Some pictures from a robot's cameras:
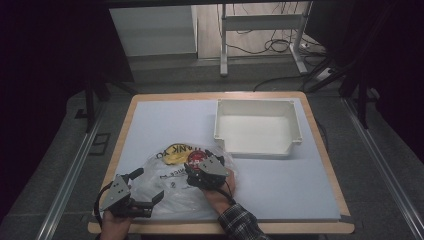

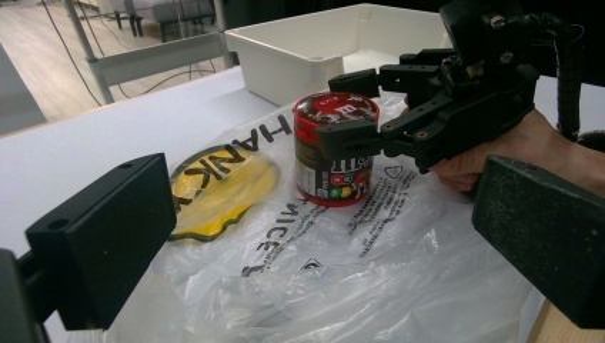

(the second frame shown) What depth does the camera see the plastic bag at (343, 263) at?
approx. 201 millimetres
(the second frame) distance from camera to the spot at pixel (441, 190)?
approx. 261 millimetres
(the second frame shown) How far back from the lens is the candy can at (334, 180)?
approx. 237 millimetres
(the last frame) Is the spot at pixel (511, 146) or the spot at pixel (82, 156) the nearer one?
the spot at pixel (511, 146)
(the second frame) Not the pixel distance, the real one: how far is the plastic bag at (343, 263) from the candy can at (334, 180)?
approx. 64 millimetres
